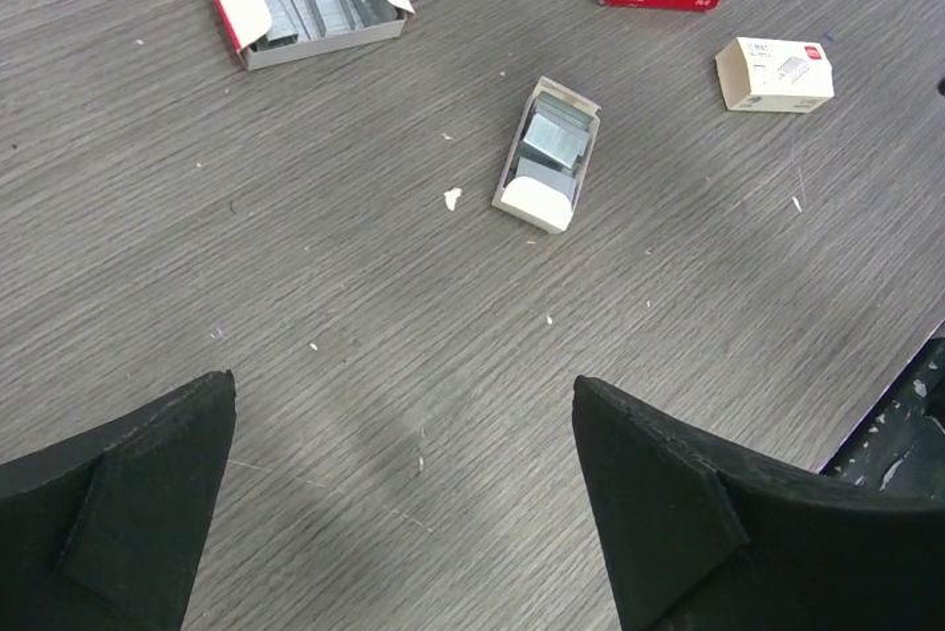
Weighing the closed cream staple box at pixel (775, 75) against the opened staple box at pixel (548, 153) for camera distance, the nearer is the opened staple box.
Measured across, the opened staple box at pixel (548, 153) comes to 3.4 centimetres.
